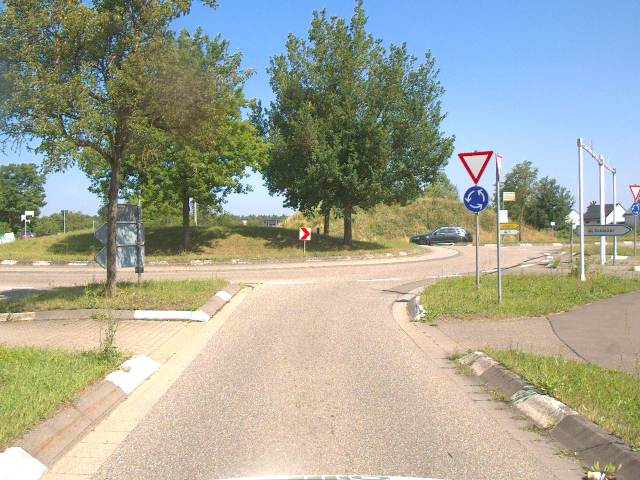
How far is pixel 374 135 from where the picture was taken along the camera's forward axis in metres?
29.1

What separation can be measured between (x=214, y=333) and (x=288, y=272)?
1224cm

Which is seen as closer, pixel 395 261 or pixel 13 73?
pixel 13 73

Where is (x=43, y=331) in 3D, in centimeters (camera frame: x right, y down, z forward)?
(-414, 130, 958)

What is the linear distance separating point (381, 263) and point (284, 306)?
501 inches

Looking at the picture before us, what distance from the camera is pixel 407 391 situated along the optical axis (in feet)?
21.2

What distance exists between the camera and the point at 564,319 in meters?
12.1

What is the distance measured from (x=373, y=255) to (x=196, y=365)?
21.3 meters

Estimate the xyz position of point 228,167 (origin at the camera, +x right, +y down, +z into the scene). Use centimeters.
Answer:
(-382, -291, 2688)

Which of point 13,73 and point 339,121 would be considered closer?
point 13,73

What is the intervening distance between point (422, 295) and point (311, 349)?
608cm

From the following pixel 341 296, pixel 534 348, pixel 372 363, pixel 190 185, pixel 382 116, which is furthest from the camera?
pixel 382 116

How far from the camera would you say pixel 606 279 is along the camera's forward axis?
61.0 feet

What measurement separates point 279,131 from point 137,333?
2066 cm

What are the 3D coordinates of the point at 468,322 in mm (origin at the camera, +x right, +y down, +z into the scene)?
(2596, 1380, 11395)

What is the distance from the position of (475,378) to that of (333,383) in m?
1.65

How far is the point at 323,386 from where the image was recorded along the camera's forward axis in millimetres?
6678

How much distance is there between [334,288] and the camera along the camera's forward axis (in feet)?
56.2

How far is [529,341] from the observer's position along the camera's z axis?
31.7 feet

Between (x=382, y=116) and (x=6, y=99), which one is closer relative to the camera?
(x=6, y=99)

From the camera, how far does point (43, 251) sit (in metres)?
28.3

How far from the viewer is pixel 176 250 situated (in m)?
27.4

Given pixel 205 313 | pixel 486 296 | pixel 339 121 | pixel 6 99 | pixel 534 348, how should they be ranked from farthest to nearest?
pixel 339 121, pixel 486 296, pixel 205 313, pixel 6 99, pixel 534 348
